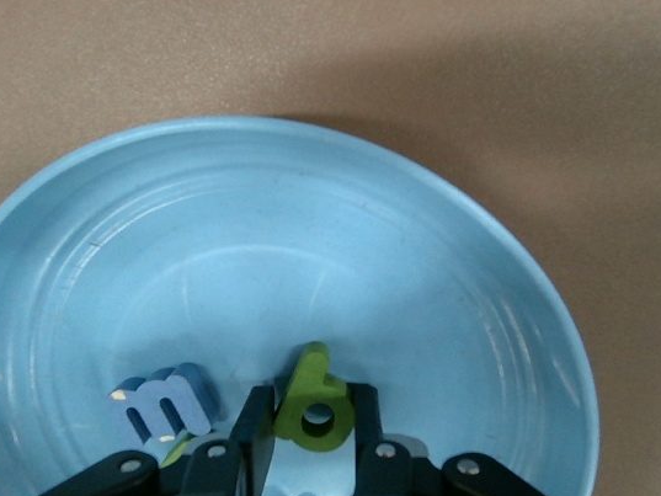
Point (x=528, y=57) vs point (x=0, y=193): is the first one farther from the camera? no
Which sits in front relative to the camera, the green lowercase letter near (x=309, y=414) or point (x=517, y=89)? point (x=517, y=89)
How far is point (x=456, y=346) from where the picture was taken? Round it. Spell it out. fifteen centimetres
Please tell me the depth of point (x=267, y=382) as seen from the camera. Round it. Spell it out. sixteen centimetres
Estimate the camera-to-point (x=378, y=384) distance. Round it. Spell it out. sixteen centimetres
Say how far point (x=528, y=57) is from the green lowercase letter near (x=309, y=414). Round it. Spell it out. twelve centimetres
